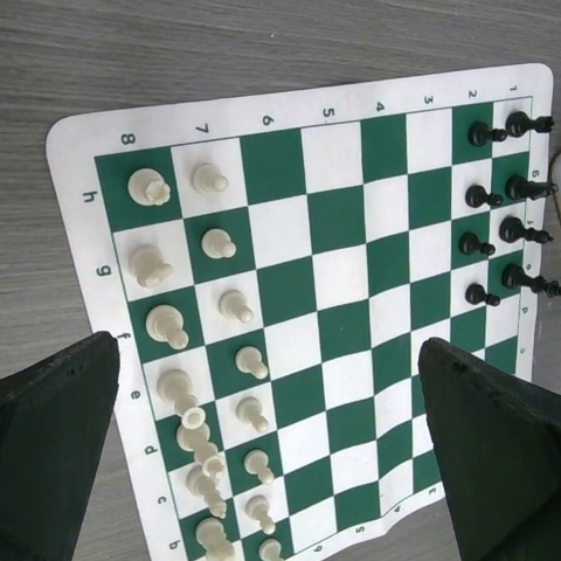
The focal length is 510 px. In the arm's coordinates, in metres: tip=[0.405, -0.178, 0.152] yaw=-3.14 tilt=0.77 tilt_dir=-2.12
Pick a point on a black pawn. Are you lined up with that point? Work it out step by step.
Black pawn: at (480, 198)
Going straight down, the gripper lands at: (169, 272)
Error right in the picture ≈ 0.222 m
Error up in the picture ≈ 0.029 m
Picture right, in the arm's axes = (cos(yaw), sin(yaw)) = (cos(-3.14), sin(-3.14)) = (-1.000, -0.002)
Picture up, in the arm's axes = (-sin(yaw), cos(yaw)) = (0.002, -1.000)
Move = error right × picture right + error up × picture up = 0.222 × (-1.000, -0.002) + 0.029 × (0.002, -1.000) = (-0.222, -0.029) m
Goal = tip + move = (0.405, -0.178) + (-0.222, -0.029) = (0.183, -0.207) m
Length of the move = √((-0.222)² + (-0.029)²) = 0.224 m
Lined up (within 0.02 m)? 0.224 ≥ 0.02, so no
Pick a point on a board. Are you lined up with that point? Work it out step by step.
Board: at (350, 163)
Going straight down, the gripper lands at: (169, 272)
Error right in the picture ≈ 0.116 m
Error up in the picture ≈ 0.052 m
Picture right, in the arm's axes = (cos(yaw), sin(yaw)) = (cos(-3.14), sin(-3.14)) = (-1.000, -0.002)
Picture up, in the arm's axes = (-sin(yaw), cos(yaw)) = (0.002, -1.000)
Move = error right × picture right + error up × picture up = 0.116 × (-1.000, -0.002) + 0.052 × (0.002, -1.000) = (-0.116, -0.052) m
Goal = tip + move = (0.405, -0.178) + (-0.116, -0.052) = (0.289, -0.230) m
Length of the move = √((-0.116)² + (-0.052)²) = 0.127 m
Lined up (within 0.02 m)? 0.127 ≥ 0.02, so no
